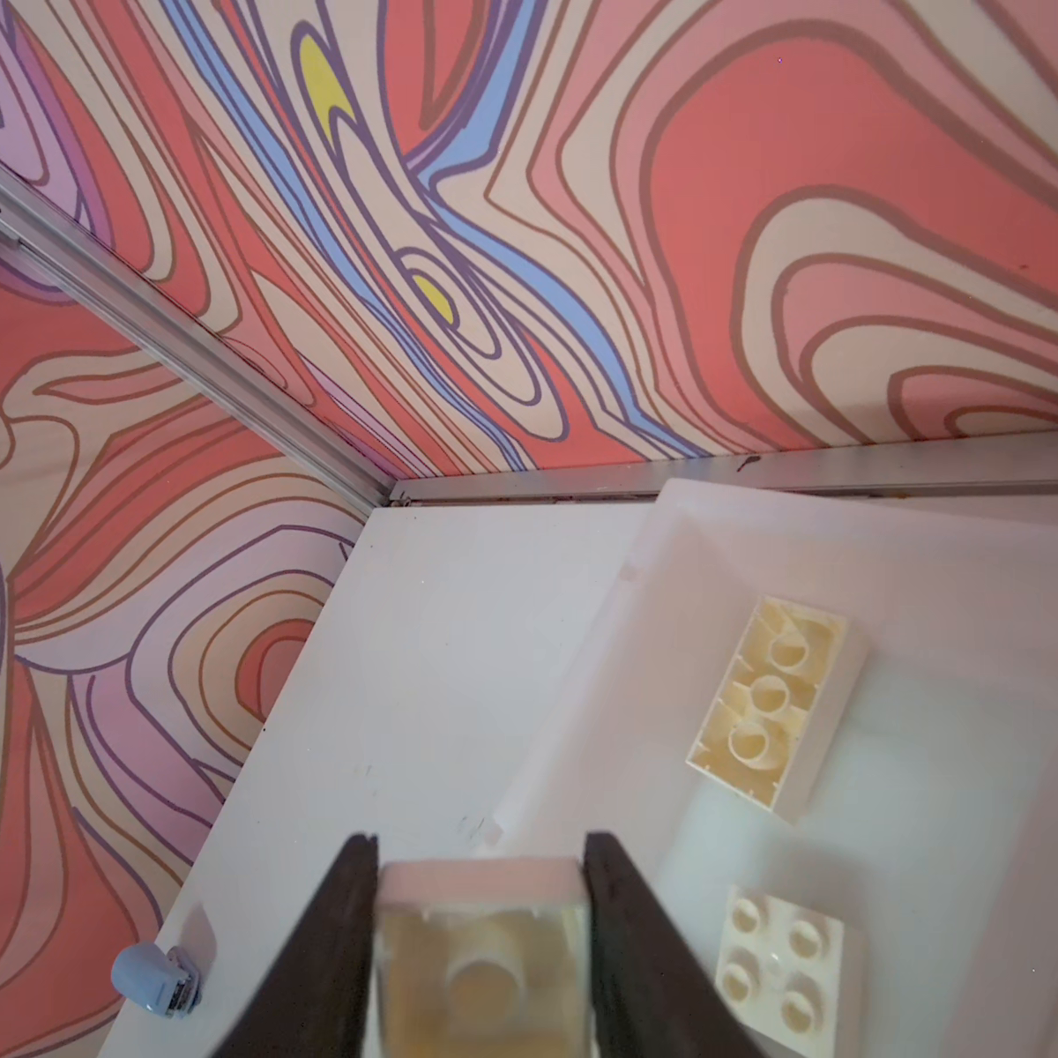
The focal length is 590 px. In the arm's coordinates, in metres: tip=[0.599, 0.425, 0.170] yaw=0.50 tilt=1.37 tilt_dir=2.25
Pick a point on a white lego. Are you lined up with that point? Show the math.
White lego: pixel (480, 951)
Going straight down, the gripper lands at: (479, 866)
Error right in the picture ≈ 0.004 m
Error up in the picture ≈ -0.013 m
Picture right, in the arm's axes = (cos(yaw), sin(yaw)) = (cos(0.50), sin(0.50)) = (0.878, 0.479)
Picture up, in the arm's axes = (-sin(yaw), cos(yaw)) = (-0.479, 0.878)
Move = error right × picture right + error up × picture up = 0.004 × (0.878, 0.479) + (-0.013) × (-0.479, 0.878) = (0.010, -0.009) m
Target = tip + move = (0.599, 0.425) + (0.010, -0.009) = (0.609, 0.416) m
Distance to move = √(0.010² + (-0.009)²) = 0.013 m
Lined up (within 0.02 m)? 0.013 < 0.02, so yes
